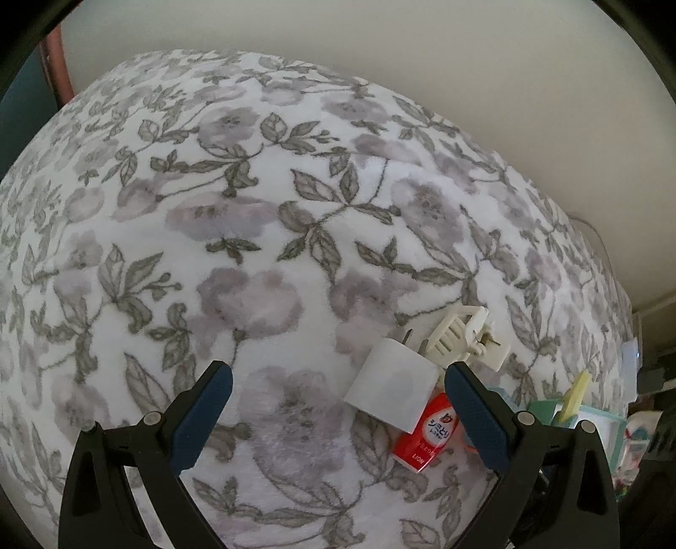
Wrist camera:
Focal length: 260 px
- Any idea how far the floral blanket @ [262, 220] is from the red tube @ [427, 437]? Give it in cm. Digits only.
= 17.4
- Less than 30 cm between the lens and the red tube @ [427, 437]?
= yes
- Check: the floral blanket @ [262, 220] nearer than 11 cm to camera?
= no
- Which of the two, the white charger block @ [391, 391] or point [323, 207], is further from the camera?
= point [323, 207]
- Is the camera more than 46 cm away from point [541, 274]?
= no
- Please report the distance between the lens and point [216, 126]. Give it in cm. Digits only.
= 19.7
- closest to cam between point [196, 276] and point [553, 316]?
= point [196, 276]
